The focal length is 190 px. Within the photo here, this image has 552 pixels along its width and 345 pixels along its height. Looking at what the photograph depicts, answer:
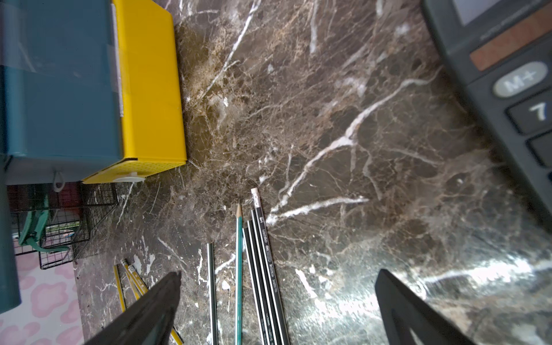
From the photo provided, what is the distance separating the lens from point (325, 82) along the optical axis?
0.549 ft

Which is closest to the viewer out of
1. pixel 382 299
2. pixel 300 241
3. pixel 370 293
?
pixel 382 299

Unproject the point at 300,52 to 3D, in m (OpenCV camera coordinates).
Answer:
(0.024, -0.105, 0.180)

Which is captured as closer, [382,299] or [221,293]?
[382,299]

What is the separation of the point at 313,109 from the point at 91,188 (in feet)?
2.026

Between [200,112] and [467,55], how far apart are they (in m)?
0.256

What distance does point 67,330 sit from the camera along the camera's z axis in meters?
0.586

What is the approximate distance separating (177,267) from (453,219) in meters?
0.334

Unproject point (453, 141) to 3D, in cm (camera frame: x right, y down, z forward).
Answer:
(11.5, -1.9, 12.3)

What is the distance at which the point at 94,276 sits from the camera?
51.3cm

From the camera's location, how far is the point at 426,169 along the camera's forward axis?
0.131m

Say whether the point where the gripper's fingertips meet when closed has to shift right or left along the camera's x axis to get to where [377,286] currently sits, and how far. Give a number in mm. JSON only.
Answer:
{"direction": "right", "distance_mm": 50}

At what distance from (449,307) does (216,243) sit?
0.736ft

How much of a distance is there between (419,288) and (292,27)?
225 millimetres

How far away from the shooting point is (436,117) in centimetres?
12.8

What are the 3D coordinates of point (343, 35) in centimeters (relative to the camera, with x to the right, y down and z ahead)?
(5.7, -10.5, 15.8)

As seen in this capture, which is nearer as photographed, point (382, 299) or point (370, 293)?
point (382, 299)

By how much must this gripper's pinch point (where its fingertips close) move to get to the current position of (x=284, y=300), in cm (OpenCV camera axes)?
(1.0, 6.9, 9.9)

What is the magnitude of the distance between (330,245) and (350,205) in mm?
38

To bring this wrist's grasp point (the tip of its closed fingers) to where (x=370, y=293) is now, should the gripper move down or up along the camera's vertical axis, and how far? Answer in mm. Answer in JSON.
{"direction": "down", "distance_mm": 37}

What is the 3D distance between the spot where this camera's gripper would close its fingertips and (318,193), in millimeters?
93

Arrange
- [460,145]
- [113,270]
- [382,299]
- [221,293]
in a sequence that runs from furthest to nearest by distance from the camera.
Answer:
[113,270] → [221,293] → [460,145] → [382,299]

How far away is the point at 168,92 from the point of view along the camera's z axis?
0.844ft

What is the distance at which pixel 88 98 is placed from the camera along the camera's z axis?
18.7cm

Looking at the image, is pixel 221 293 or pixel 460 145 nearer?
pixel 460 145

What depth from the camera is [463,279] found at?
4.78 inches

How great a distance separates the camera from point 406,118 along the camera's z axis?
136 mm
